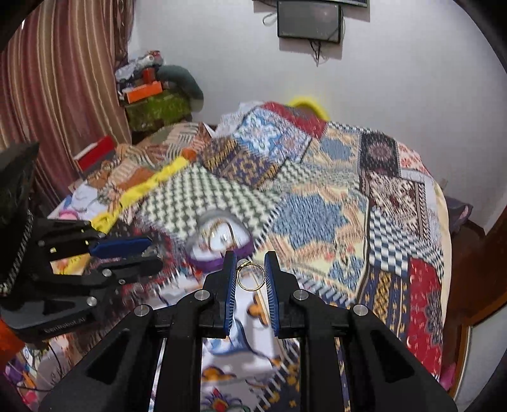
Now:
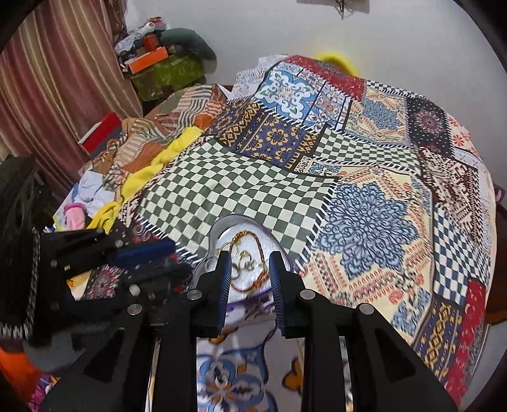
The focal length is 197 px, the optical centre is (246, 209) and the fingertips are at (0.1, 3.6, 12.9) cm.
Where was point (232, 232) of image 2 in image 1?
[212, 221]
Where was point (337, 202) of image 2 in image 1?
[286, 206]
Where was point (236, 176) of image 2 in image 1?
[216, 191]
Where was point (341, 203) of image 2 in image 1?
[289, 206]
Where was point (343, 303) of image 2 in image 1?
[289, 263]
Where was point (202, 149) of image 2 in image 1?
[192, 171]
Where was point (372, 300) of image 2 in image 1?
[312, 261]
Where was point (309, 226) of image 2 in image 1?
[265, 220]
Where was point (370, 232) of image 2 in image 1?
[311, 222]
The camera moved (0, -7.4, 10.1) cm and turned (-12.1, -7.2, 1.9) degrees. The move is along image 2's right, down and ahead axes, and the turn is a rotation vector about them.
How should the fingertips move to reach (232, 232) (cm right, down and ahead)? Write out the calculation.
In image 1: (212, 221)
Lens distortion: small
Without the rotation = (212, 221) rotated by (12.1, 7.2, -1.9) degrees = (237, 180)
Shift in y = 180 − 232 = -52 px
Pixels from centre = 180 − 209 = -29 px
Depth = (focal length × move down − pixels from centre × move ahead) ÷ shift = (197 × (-7.4) − (-29) × 10.1) ÷ (-52) = (-1457.8 − (-292.9)) ÷ (-52) = -1164.9 ÷ (-52) = 22.4 cm
Right of the camera = (x − centre x) × depth ÷ focal length = (232 − 246) × 22.4 ÷ 197 = -1.6 cm
Down from the camera = (y − centre y) × depth ÷ focal length = (232 − 209) × 22.4 ÷ 197 = 2.6 cm
From the fingertips = (right, down, depth) − fingertips = (-1.6, 2.6, 22.4) − (0.1, 3.6, 12.9) = (-1.7, -1.0, 9.5) cm
Between the fingers? no
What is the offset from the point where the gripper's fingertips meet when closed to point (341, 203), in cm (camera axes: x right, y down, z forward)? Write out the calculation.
In image 1: (289, 206)
Lens distortion: small
Without the rotation = (289, 206) rotated by (12.1, 7.2, -1.9) degrees = (317, 161)
Shift in y = 161 − 203 = -42 px
Pixels from centre = 161 − 209 = -48 px
Depth = (focal length × move down − pixels from centre × move ahead) ÷ shift = (197 × (-7.4) − (-48) × 10.1) ÷ (-42) = (-1457.8 − (-484.8)) ÷ (-42) = -973 ÷ (-42) = 23.2 cm
Right of the camera ≈ 12.2 cm
Down from the camera ≈ -0.8 cm
From the fingertips = (right, down, depth) − fingertips = (12.2, -0.8, 23.2) − (0.1, 3.6, 12.9) = (12.1, -4.4, 10.3) cm
Between the fingers? no
